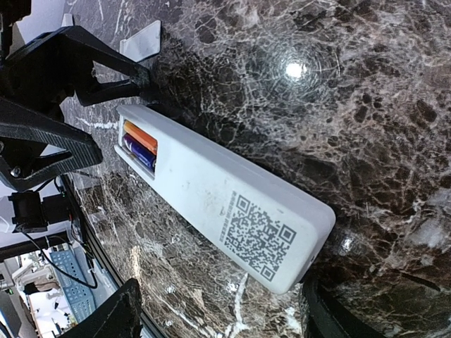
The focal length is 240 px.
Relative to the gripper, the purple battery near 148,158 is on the left.
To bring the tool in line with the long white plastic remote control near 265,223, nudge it right.
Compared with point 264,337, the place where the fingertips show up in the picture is higher.
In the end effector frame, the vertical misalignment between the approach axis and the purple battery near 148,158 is 0.04 m up.
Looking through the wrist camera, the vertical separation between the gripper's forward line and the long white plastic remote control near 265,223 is 0.04 m up.
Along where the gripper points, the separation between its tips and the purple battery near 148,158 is 0.06 m.
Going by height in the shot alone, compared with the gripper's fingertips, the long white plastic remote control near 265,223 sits higher.
